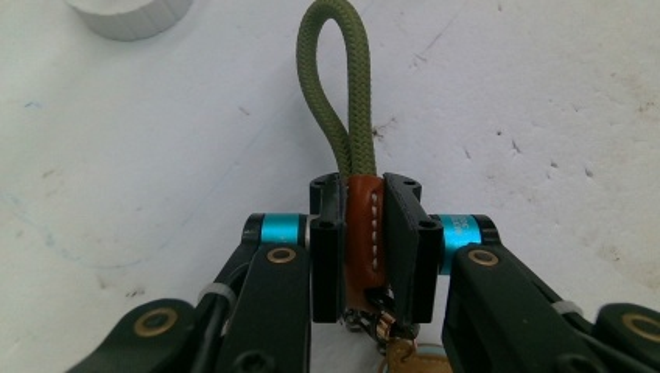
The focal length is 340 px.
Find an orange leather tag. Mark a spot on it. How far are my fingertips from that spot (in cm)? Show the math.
Where the fingertips would meet: pixel (360, 205), depth: about 11.2 cm
Orange leather tag: pixel (365, 249), depth: about 9.0 cm
Forward = object depth - fingertip depth = 9.0 - 11.2 = -2.2 cm
Right of the fingertips: about -0.1 cm
Down from the fingertips: about 1.0 cm
Distance = sqrt(forward^2 + right^2 + down^2) = sqrt((-2.2)^2 + (-0.1)^2 + 1.0^2) = 2.4 cm
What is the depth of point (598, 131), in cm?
14.0
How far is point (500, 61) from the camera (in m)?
0.149
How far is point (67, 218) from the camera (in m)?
0.136
